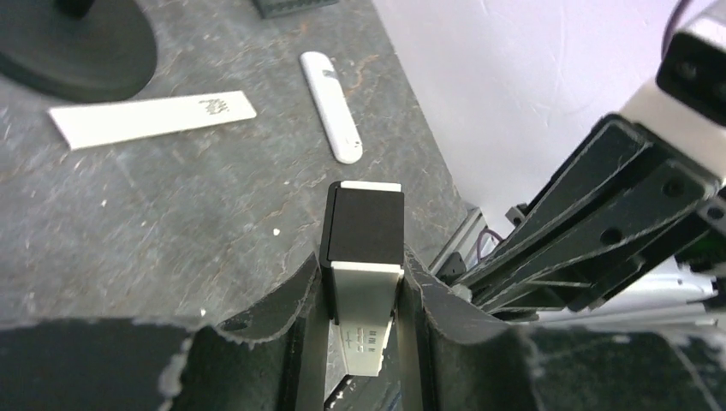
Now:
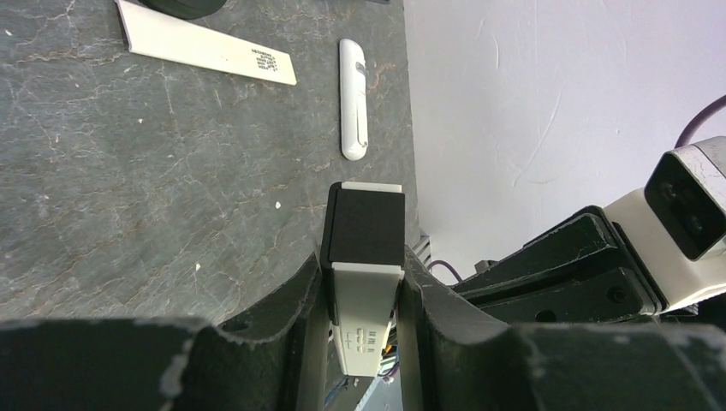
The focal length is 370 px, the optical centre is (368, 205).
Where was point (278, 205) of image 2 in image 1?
[277, 231]
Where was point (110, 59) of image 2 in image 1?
[57, 162]
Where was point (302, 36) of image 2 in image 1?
[255, 68]
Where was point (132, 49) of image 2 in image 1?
[73, 146]
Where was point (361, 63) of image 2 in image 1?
[328, 69]
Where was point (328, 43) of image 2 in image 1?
[288, 63]
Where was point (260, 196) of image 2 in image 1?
[253, 229]
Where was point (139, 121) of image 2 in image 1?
[103, 203]
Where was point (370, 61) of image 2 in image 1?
[344, 62]
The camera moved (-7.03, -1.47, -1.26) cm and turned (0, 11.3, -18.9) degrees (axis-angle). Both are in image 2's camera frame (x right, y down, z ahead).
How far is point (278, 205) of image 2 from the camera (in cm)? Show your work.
Same point in image 1: (277, 231)
Lens distortion: small
With the camera's turn undone = (277, 231) rotated by (0, -11.3, 18.9) degrees = (192, 187)
Shift in x = 192 - 278 = -86 px
Pixels from centre = 192 - 368 = -176 px
Depth = (focal length * move right - pixels from centre * move ahead) / shift = (370 * (-7.03) - (-176) * (-1.26)) / (-86) = (-2601.1 - 221.76) / (-86) = -2822.86 / (-86) = 32.8 cm
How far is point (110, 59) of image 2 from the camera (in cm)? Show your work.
Same point in image 1: (57, 162)
Lens distortion: small
With the camera's turn undone = (57, 162) rotated by (0, -11.3, 18.9) degrees = (-52, 19)
Shift in x = -52 - 110 = -162 px
Pixels from centre = -52 - 368 = -420 px
Depth = (focal length * move right - pixels from centre * move ahead) / shift = (370 * (-7.03) - (-420) * (-1.26)) / (-162) = (-2601.1 - 529.2) / (-162) = -3130.3 / (-162) = 19.3 cm
